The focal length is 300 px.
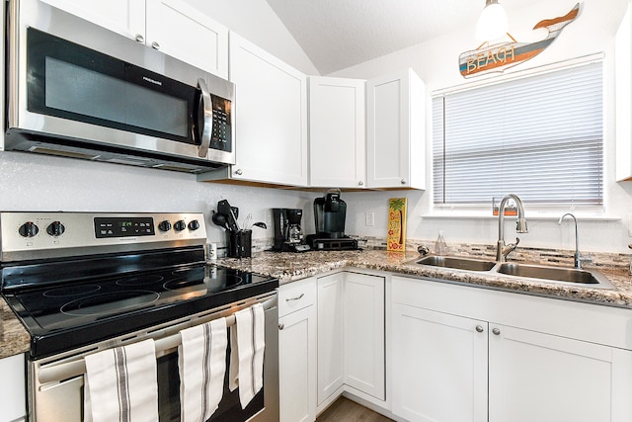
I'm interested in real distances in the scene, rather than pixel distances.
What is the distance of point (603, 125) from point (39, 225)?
2.85 meters

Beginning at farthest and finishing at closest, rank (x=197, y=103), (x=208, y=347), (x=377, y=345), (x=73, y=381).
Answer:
(x=377, y=345)
(x=197, y=103)
(x=208, y=347)
(x=73, y=381)

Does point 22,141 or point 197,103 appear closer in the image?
point 22,141

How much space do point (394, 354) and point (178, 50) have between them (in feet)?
6.37

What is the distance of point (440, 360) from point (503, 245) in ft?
2.71

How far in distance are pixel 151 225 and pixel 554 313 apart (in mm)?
1887

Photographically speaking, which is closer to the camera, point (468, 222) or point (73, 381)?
point (73, 381)

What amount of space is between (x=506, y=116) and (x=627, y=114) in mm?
626

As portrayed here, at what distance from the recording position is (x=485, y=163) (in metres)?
2.10

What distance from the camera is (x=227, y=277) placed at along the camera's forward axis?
54.1 inches

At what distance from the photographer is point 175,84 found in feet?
4.47

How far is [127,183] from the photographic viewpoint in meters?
1.54

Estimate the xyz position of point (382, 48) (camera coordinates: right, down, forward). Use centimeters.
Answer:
(54, -131, 242)

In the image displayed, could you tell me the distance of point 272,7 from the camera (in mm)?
2307

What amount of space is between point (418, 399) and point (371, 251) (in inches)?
39.4

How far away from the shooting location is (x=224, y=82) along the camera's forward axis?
62.2 inches

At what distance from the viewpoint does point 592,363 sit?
1.19 meters

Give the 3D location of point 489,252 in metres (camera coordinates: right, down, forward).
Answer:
(1.15, 0.28, 1.99)

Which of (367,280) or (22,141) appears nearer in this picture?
(22,141)

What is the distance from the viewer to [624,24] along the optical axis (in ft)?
4.94

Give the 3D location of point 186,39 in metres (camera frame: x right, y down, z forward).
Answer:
(-0.63, -0.83, 1.46)

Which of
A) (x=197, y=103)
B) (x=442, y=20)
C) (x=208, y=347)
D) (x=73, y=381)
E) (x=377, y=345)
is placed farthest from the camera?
(x=442, y=20)

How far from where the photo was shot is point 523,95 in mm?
1956
